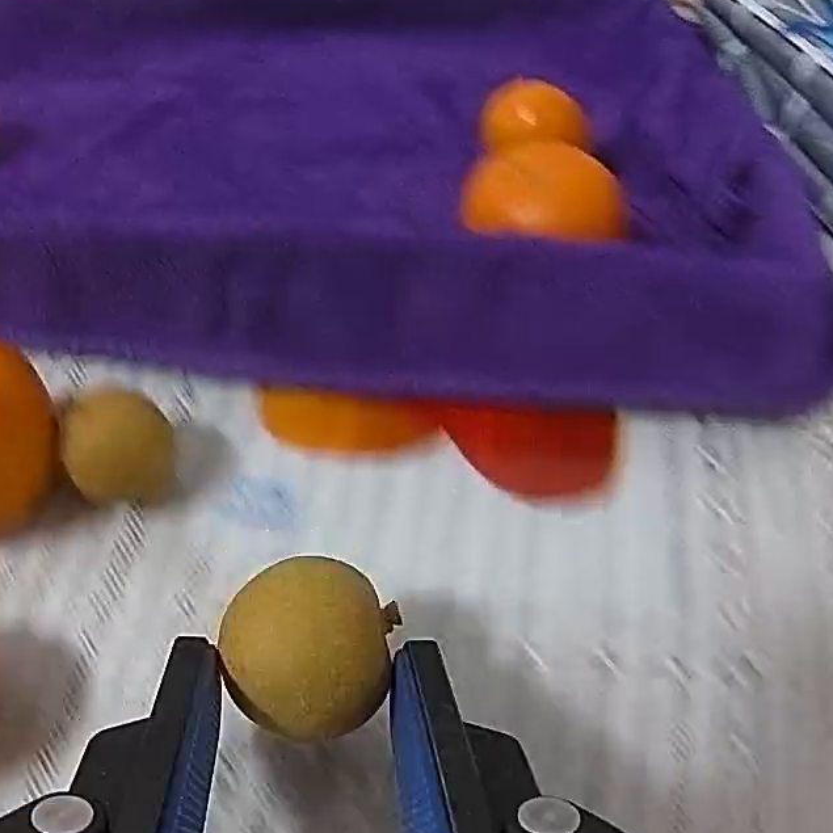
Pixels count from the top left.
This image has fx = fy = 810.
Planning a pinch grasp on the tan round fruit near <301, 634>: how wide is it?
1.0 inches.
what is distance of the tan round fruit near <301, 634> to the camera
4.3 inches.
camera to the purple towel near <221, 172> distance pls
9.5 inches.
